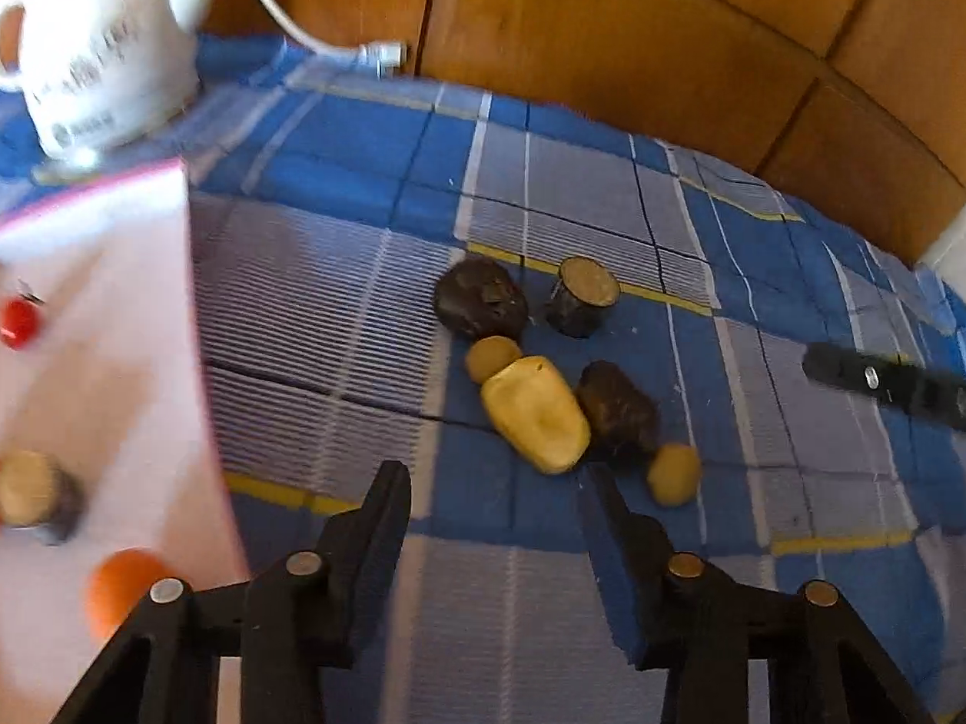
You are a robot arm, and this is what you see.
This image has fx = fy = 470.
The dark round fruit at pixel column 481, row 296 has a depth from the camera of twenty-one centimetres.
The real-world width of the dark round fruit at pixel column 481, row 296 is close to four centimetres.
Going straight from the pink tray at pixel column 135, row 290 to the cut dark stump at pixel column 582, row 296 covers twenty-two centimetres.
